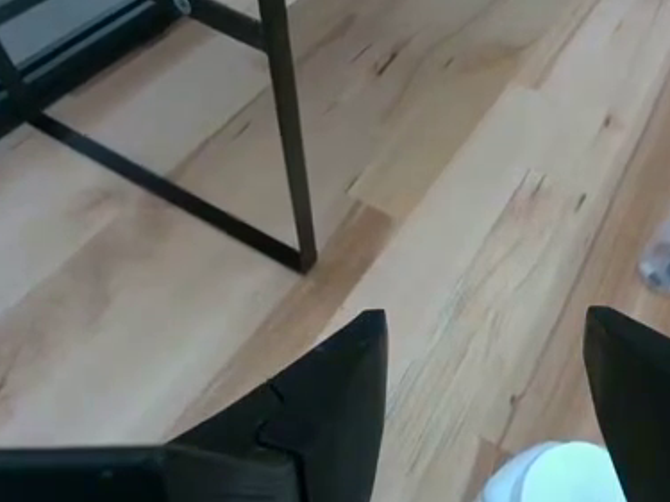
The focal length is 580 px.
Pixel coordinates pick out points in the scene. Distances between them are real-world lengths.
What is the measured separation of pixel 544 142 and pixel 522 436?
0.635 feet

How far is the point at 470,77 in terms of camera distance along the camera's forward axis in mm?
396

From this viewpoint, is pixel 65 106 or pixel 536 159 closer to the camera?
pixel 536 159

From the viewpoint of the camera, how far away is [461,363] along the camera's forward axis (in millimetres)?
280

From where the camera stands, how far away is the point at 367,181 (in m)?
0.346

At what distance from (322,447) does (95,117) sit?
364mm

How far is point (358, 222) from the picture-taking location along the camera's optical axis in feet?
1.083

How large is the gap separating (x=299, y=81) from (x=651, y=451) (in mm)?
360

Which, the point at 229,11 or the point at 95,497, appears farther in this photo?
the point at 229,11

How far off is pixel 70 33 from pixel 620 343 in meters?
0.411

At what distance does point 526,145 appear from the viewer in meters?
0.359

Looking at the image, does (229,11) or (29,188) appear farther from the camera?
(29,188)

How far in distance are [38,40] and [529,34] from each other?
0.336 m

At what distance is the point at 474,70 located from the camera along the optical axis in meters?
0.401

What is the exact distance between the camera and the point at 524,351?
0.922 feet

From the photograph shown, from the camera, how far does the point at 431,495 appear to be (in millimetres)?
247

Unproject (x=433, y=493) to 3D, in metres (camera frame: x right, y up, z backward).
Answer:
(0.043, -0.105, -0.248)

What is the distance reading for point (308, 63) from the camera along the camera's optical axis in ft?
1.337

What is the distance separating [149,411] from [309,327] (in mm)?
80

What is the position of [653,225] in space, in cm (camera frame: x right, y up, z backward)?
(18.9, 1.5, -31.9)

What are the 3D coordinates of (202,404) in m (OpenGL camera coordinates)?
(-0.058, -0.069, -0.277)

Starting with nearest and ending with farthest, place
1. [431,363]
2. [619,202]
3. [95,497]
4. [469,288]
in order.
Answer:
[95,497] → [431,363] → [469,288] → [619,202]

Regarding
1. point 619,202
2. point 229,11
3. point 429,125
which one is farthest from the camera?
point 429,125
